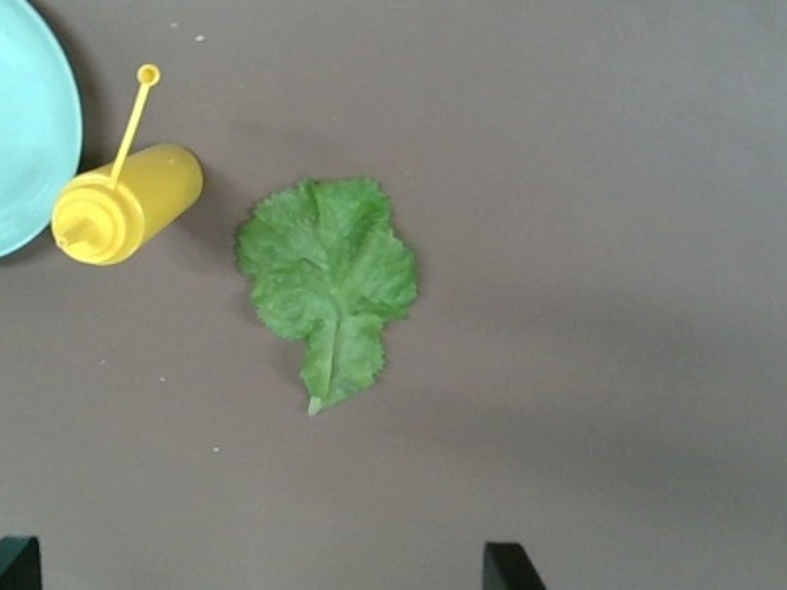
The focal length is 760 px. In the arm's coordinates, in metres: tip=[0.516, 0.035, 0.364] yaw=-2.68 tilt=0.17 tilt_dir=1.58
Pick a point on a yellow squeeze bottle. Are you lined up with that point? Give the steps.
Yellow squeeze bottle: at (112, 208)
Where the gripper would land: (336, 235)
Offset right in the image ≈ -0.103 m
Offset up in the image ≈ 0.042 m
Image right, in the arm's axes = (cos(yaw), sin(yaw)) = (cos(-2.68), sin(-2.68)) = (-0.895, -0.445)
Image up, in the arm's axes = (-sin(yaw), cos(yaw)) = (0.445, -0.895)
Move = offset right × image right + offset up × image up = -0.103 × (-0.895, -0.445) + 0.042 × (0.445, -0.895) = (0.111, 0.008) m
Target = tip + move = (0.516, 0.035) + (0.111, 0.008) = (0.627, 0.043) m
Distance to move = √(0.111² + 0.008²) = 0.111 m
Lined up (within 0.02 m)? 0.111 ≥ 0.02, so no
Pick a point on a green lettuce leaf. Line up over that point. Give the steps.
Green lettuce leaf: at (321, 252)
Where the gripper would land: (336, 235)
Offset right in the image ≈ -0.010 m
Offset up in the image ≈ -0.012 m
Image right, in the arm's axes = (cos(yaw), sin(yaw)) = (cos(-2.68), sin(-2.68)) = (-0.895, -0.445)
Image up, in the arm's axes = (-sin(yaw), cos(yaw)) = (0.445, -0.895)
Move = offset right × image right + offset up × image up = -0.010 × (-0.895, -0.445) + (-0.012) × (0.445, -0.895) = (0.004, 0.015) m
Target = tip + move = (0.516, 0.035) + (0.004, 0.015) = (0.520, 0.050) m
Distance to move = √(0.004² + 0.015²) = 0.016 m
Lined up already (within 0.02 m)? 0.016 < 0.02, so yes
